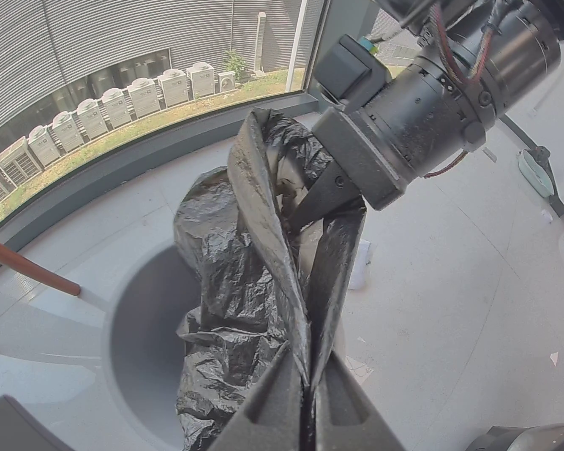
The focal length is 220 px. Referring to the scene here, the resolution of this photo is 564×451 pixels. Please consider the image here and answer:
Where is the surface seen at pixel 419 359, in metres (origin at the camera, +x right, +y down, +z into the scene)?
(0.300, 0.301, 0.383)

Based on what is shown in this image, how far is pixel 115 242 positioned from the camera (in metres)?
0.45

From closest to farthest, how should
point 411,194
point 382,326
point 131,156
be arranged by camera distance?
1. point 382,326
2. point 131,156
3. point 411,194

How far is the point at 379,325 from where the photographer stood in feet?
1.38

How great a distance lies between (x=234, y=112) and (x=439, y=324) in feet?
2.80

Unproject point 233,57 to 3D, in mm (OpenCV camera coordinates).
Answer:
(-152, -500, 555)

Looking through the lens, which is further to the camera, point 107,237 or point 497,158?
point 497,158

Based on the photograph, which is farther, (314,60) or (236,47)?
(314,60)

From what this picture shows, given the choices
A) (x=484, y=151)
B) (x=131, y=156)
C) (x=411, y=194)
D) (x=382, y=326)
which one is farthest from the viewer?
(x=484, y=151)

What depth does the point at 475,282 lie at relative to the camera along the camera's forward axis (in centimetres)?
50.2

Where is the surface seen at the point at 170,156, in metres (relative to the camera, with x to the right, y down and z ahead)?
(-0.319, -0.196, 0.577)

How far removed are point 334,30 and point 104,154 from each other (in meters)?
0.80

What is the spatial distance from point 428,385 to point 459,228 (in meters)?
0.52

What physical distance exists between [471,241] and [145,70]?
109.2 cm

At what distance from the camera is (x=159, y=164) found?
1.870ft

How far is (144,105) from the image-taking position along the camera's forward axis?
1.653 ft

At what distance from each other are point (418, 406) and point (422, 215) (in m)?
0.53

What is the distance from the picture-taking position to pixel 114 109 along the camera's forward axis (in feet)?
1.49

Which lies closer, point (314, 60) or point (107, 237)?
point (107, 237)

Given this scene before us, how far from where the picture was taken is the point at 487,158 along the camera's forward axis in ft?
3.15

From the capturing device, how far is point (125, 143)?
0.53m

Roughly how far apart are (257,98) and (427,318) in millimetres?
858

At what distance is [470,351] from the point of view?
39.3 centimetres
